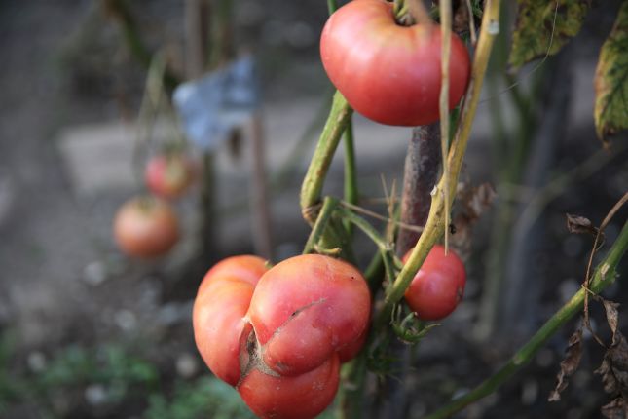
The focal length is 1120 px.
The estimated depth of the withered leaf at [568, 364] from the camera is 24.8 inches.
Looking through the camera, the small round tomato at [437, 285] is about 24.6 inches away.
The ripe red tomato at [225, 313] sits 23.9 inches from the camera.
